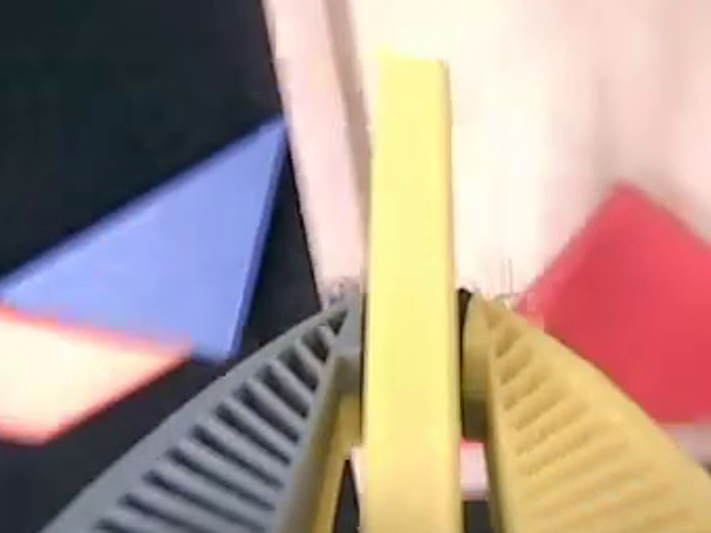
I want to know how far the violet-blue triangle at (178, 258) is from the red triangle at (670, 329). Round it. 4 in
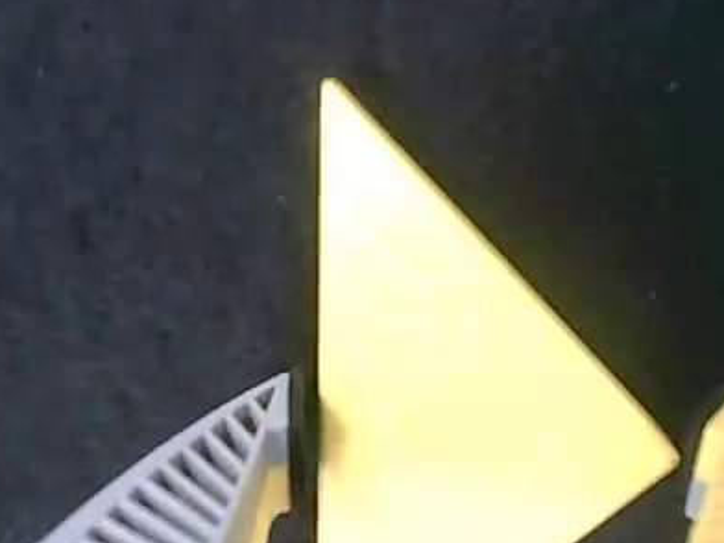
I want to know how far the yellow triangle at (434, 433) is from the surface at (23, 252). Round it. 3 in
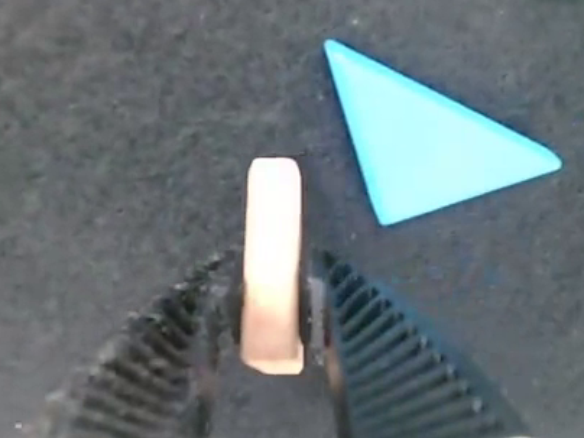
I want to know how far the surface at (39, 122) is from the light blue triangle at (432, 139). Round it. 3 in
